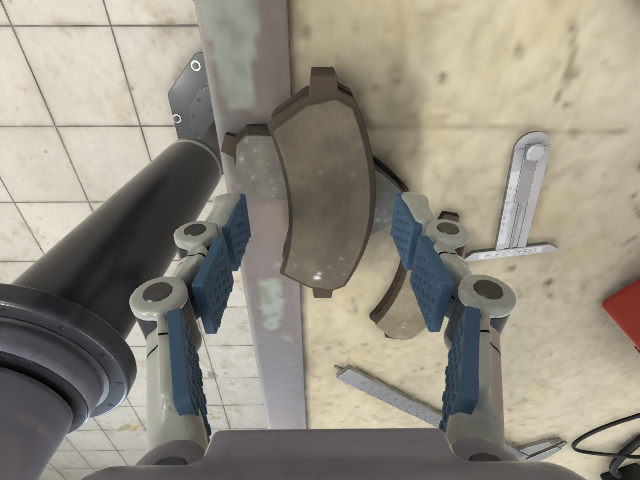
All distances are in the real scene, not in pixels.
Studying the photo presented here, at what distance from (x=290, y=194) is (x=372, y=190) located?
0.122 feet

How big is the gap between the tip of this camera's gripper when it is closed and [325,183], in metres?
0.02

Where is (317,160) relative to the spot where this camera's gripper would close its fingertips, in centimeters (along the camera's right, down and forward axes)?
(-0.2, -3.0, 0.0)

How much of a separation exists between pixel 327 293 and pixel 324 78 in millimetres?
109

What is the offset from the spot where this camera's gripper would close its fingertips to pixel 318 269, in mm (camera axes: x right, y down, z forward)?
(-1, 19, 33)

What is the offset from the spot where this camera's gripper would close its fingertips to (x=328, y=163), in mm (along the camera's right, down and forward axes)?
(3, -29, 1)

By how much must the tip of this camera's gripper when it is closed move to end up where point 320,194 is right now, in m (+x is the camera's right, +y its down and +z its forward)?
(0.000, -0.017, 0.009)

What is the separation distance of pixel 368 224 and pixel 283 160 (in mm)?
51

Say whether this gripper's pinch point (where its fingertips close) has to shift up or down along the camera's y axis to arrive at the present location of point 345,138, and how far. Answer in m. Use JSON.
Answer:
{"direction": "up", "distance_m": 0.038}

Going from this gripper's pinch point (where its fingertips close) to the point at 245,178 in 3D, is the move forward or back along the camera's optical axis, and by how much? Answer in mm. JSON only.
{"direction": "forward", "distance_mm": 35}

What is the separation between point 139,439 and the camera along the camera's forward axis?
215.3cm

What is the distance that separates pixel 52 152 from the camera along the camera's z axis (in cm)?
109.2

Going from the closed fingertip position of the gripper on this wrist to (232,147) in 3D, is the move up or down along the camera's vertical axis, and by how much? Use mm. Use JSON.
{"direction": "up", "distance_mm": 45}

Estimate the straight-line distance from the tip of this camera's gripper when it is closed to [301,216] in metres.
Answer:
0.02

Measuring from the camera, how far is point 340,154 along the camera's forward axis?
0.14 m

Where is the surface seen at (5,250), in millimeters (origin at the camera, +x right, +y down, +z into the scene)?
(-1246, 42, 1309)

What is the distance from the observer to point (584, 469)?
0.41 metres

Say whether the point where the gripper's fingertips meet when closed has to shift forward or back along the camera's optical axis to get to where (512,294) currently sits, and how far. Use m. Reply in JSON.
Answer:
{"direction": "back", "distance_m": 0.048}

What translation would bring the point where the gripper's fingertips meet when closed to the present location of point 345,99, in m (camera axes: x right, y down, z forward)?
(0.009, -0.051, -0.012)

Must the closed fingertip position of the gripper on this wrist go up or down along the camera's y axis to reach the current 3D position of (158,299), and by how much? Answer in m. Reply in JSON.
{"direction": "down", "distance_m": 0.020}
